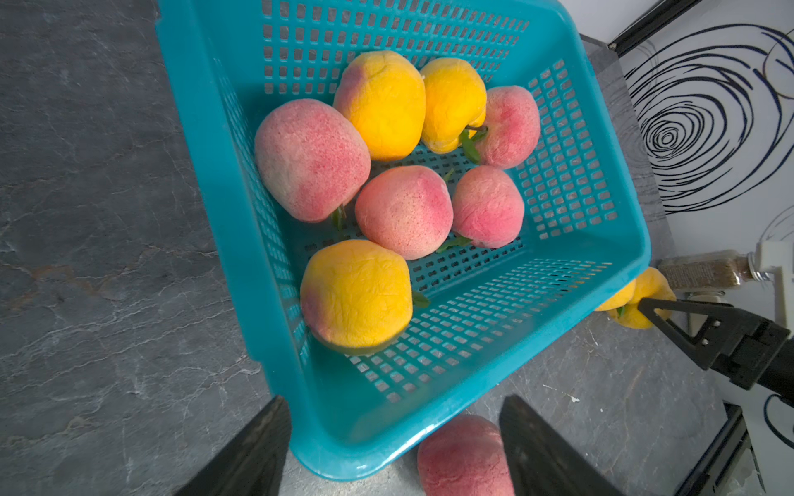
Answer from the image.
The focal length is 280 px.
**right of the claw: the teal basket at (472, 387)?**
yes

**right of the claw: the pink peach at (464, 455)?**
yes

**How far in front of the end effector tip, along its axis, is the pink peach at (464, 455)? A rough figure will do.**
5 centimetres

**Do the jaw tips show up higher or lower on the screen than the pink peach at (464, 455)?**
higher

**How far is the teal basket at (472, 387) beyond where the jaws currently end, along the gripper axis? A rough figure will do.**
4 centimetres

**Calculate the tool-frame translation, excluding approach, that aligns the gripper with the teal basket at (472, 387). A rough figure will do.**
right: 4 centimetres, down: 4 centimetres

